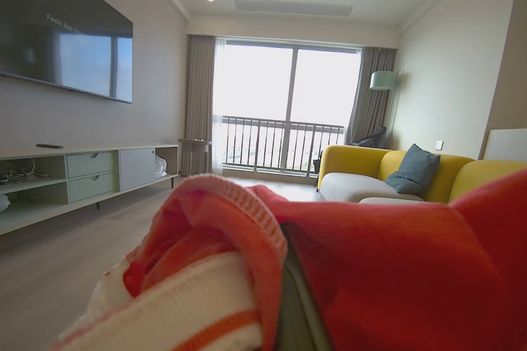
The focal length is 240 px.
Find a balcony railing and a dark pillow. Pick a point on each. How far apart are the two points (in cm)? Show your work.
Balcony railing: at (277, 145), depth ≈ 370.0 cm
Dark pillow: at (418, 167), depth ≈ 164.3 cm
Gap in the image plane ≈ 90.3 cm
Depth gap = 370.0 - 164.3 = 205.7 cm
Straight-line distance = √(gap in the image plane² + depth gap²) = √(90.3² + 205.7²) = 224.6 cm
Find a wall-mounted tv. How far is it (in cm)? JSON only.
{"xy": [56, 40], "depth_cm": 140.8}
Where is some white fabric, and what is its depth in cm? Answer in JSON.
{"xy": [345, 186], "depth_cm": 188.9}
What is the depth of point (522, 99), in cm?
154.4
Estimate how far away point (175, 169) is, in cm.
263.7
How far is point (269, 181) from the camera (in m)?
3.55
